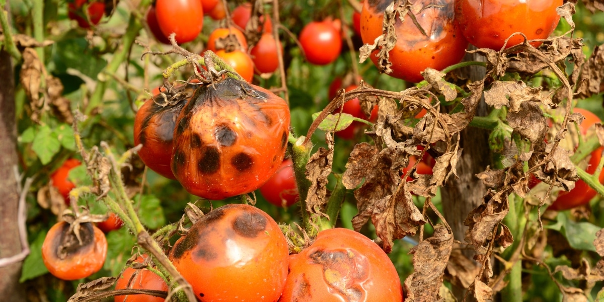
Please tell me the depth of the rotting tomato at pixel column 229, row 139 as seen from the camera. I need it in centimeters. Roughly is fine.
around 45 cm
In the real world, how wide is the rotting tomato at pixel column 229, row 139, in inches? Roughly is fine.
around 3 in
